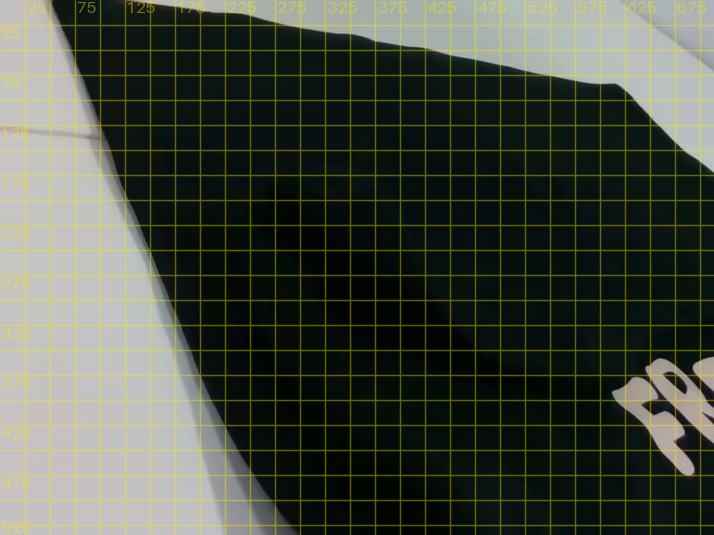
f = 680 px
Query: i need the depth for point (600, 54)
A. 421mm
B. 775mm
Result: B
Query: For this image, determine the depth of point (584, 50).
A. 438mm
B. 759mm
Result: B
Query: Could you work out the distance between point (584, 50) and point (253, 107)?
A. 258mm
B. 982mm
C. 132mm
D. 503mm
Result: D
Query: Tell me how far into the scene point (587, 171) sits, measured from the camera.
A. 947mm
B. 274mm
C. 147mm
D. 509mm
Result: D
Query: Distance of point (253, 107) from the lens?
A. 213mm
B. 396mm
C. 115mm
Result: B
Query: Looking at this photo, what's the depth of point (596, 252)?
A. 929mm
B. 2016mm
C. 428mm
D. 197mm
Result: C
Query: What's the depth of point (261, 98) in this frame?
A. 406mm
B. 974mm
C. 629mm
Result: A
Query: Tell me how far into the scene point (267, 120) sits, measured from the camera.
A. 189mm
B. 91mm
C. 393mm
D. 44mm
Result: C
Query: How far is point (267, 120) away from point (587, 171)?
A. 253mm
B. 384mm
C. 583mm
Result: A
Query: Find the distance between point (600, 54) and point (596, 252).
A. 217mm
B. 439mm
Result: B
